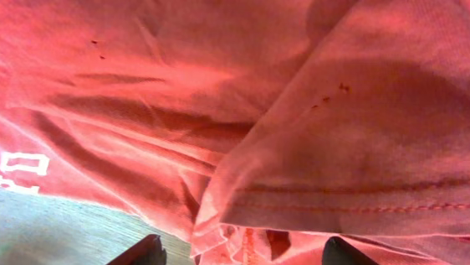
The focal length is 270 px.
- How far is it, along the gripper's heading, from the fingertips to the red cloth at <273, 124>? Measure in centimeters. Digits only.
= 3.4
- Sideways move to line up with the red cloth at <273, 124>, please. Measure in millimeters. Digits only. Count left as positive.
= -13
